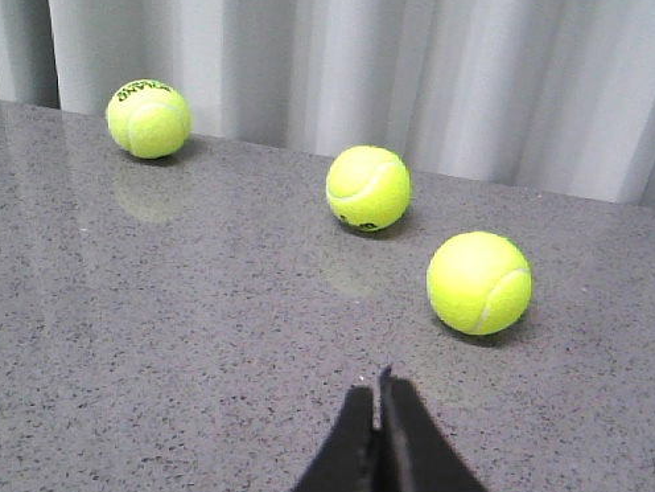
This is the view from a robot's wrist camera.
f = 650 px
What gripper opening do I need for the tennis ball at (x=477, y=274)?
6.5 cm
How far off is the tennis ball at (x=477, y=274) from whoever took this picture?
39.7 cm
